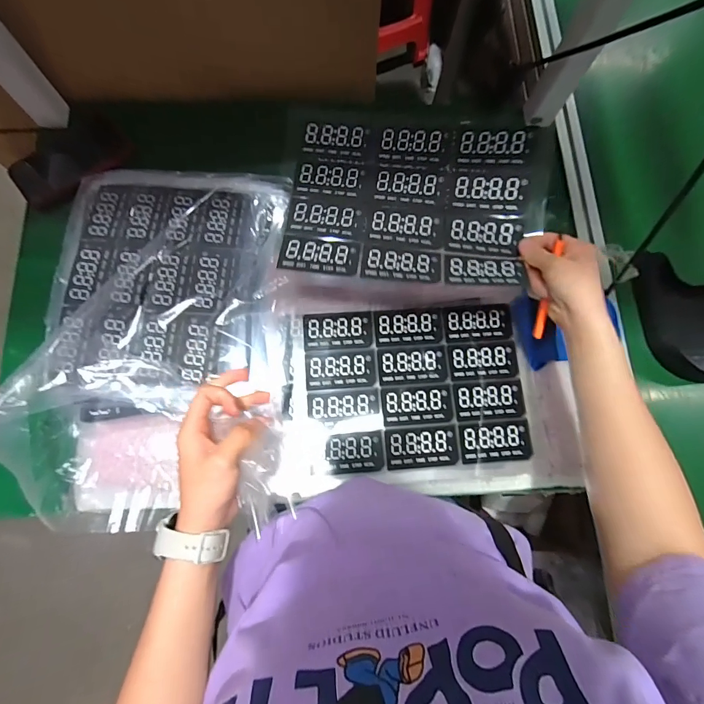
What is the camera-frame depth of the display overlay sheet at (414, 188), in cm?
44.7
